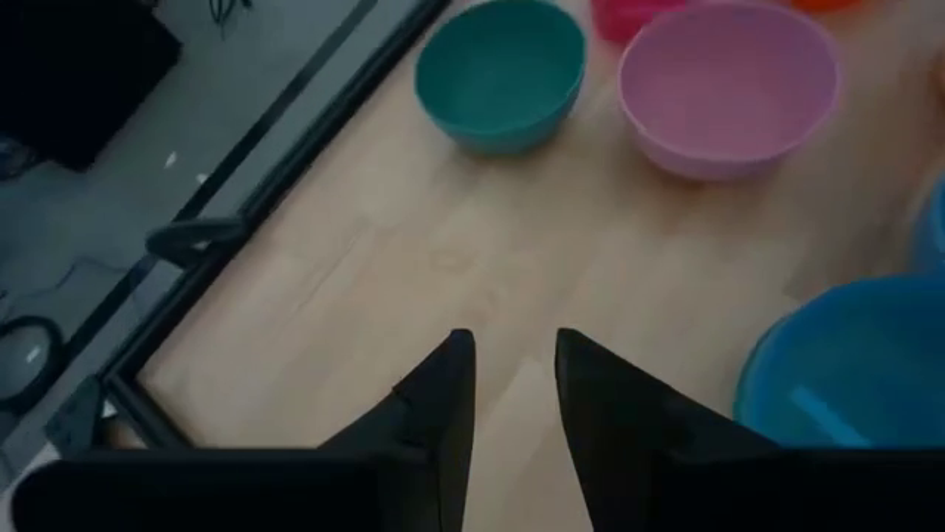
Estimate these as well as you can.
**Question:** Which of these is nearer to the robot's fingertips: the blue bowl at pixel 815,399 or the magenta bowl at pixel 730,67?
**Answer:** blue bowl

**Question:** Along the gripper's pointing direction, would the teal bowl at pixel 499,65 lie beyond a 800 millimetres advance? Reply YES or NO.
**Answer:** NO

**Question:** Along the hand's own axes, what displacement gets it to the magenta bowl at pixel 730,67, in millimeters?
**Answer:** right by 202, up by 80 and forward by 337

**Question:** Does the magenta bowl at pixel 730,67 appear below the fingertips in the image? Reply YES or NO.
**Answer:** NO

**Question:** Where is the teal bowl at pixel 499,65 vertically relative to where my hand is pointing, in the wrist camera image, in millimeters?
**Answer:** up by 84

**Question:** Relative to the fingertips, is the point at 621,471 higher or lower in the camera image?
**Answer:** lower

